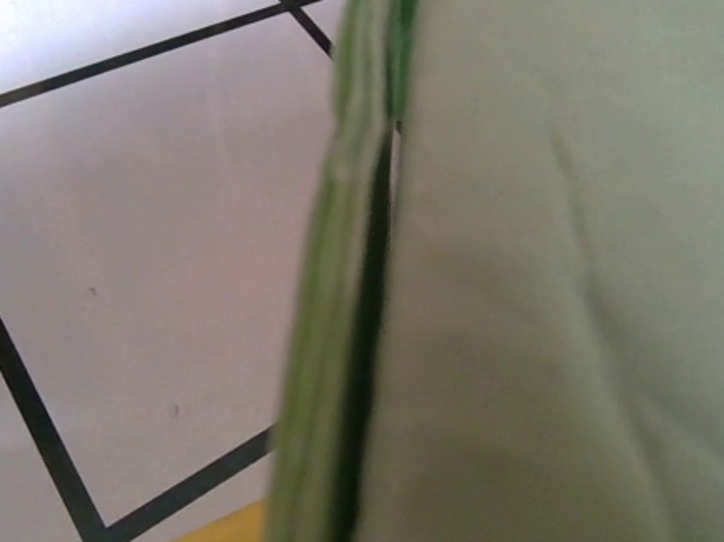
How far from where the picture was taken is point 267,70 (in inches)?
6.56

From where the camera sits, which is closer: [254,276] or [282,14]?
[254,276]

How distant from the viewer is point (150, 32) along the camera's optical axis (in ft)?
0.551

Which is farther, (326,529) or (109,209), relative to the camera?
(109,209)

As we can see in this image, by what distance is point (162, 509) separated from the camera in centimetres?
11.0

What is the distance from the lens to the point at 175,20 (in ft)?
0.563

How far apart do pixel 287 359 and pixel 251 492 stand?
26 mm

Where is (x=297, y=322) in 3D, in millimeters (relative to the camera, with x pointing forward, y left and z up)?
(132, 13, -10)

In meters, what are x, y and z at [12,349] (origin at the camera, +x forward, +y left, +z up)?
(0.121, 0.064, -0.014)

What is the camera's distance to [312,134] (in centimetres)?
15.7

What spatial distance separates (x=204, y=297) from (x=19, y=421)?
39 millimetres

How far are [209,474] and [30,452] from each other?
0.099 ft

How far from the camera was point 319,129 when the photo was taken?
0.520 feet

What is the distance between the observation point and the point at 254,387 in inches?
4.85

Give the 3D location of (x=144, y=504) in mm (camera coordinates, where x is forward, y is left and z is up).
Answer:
(110, 36, -39)

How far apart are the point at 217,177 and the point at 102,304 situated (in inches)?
1.50

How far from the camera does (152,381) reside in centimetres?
12.1

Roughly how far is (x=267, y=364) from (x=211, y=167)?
4.9 cm

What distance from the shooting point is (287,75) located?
0.548ft

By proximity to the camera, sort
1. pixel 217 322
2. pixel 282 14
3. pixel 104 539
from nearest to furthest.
pixel 104 539, pixel 217 322, pixel 282 14

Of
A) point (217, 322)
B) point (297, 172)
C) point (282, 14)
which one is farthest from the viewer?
point (282, 14)

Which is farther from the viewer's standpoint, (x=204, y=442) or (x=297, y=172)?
(x=297, y=172)

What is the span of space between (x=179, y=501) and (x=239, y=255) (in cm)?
5.0
